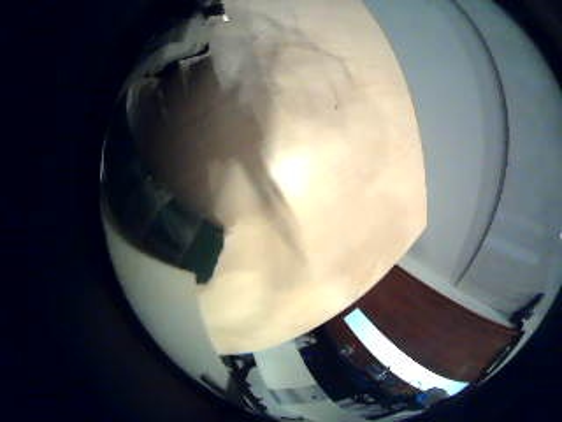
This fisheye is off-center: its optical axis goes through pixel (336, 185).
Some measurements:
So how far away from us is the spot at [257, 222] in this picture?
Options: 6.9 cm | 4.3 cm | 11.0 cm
6.9 cm
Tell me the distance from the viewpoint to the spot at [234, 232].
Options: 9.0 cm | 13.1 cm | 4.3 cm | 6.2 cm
6.2 cm
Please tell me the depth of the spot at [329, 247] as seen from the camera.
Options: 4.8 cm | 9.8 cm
9.8 cm
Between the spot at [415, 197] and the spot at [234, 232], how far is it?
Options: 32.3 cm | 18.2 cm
18.2 cm
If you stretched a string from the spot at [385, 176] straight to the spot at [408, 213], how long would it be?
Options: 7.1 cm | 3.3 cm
7.1 cm
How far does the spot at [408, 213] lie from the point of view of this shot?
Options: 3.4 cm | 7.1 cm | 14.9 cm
14.9 cm
